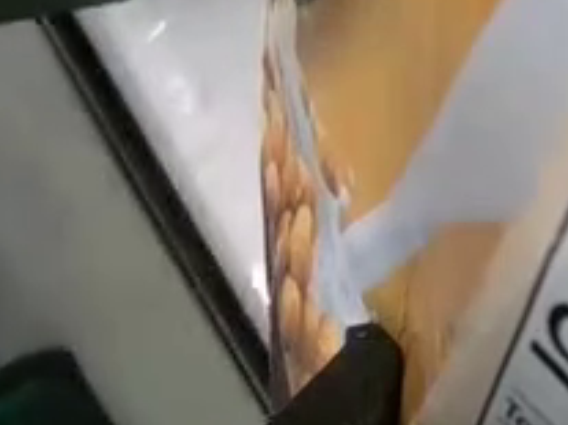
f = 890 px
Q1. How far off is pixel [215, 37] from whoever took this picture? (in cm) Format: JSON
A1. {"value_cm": 49.8}

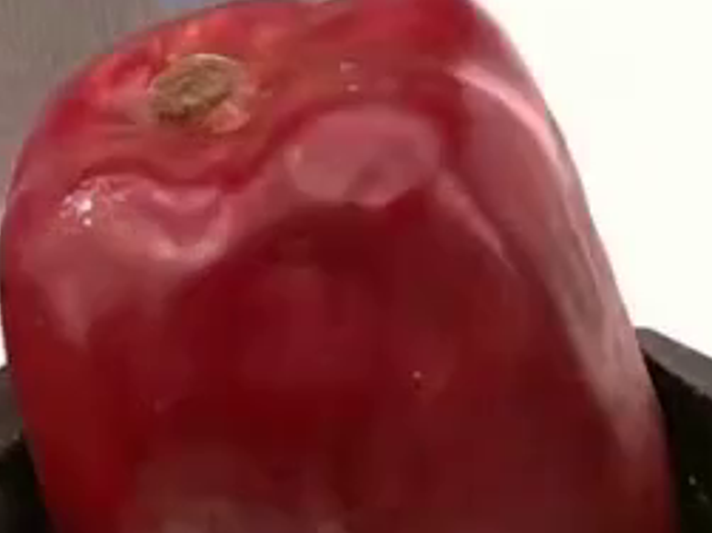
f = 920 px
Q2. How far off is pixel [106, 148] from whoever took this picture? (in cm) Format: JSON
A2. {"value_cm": 7.4}

